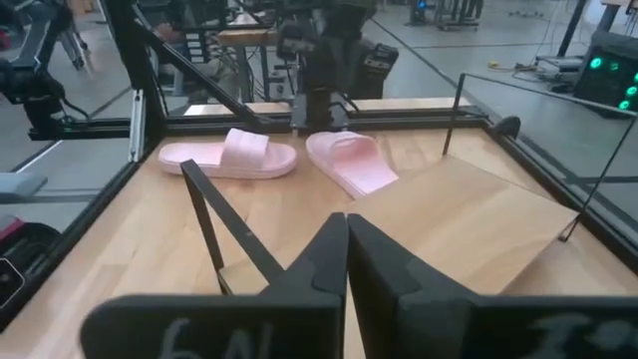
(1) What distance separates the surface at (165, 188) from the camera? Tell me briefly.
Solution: About 0.53 m from the camera.
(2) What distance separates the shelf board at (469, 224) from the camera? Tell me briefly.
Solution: About 0.38 m from the camera.
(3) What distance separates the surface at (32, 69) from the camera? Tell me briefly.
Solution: About 0.61 m from the camera.
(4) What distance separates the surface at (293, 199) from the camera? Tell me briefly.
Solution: About 0.50 m from the camera.
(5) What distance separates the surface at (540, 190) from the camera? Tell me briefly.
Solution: About 0.51 m from the camera.
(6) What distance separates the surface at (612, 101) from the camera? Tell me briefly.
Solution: About 2.64 m from the camera.
